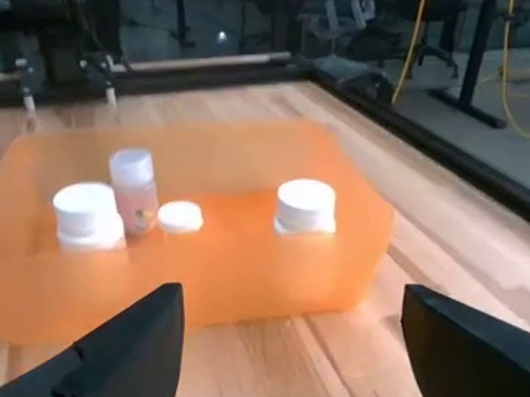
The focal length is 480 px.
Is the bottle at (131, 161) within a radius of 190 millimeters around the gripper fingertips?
no
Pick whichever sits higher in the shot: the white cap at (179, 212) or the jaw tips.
the white cap at (179, 212)
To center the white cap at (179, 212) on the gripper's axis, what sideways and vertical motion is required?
left 56 millimeters, down 40 millimeters
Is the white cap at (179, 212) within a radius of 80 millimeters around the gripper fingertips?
no
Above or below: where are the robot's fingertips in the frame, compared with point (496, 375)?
above
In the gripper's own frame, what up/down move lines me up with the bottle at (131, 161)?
down 26 millimeters
